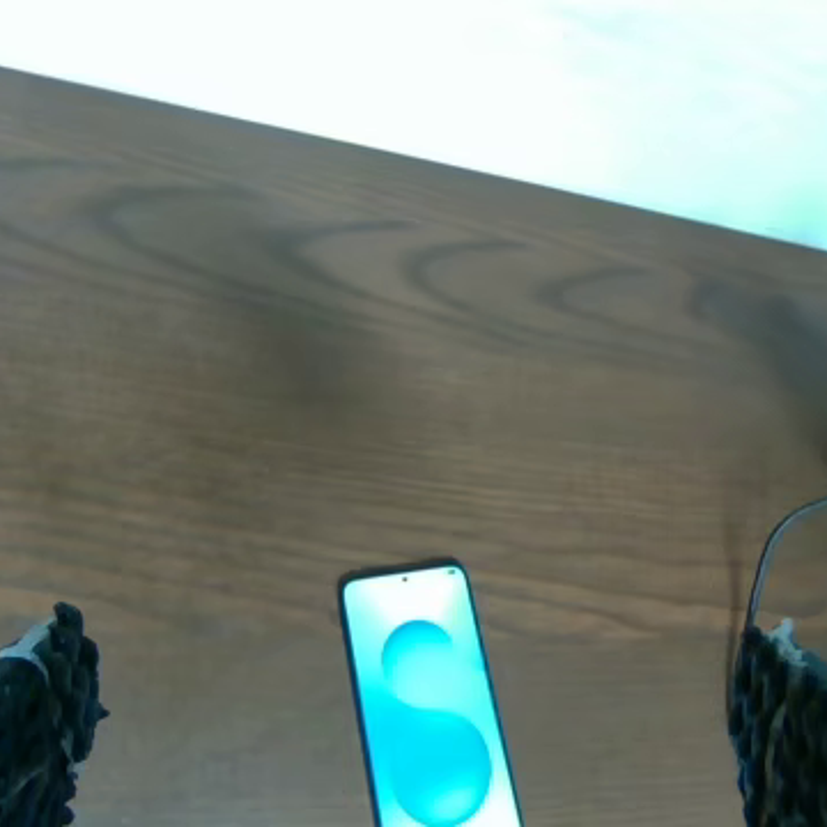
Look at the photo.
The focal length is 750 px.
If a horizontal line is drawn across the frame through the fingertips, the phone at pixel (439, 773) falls below it.
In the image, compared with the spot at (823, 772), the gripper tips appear higher.
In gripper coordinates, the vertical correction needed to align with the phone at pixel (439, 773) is 10 inches down.
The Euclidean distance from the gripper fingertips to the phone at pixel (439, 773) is 13 inches.
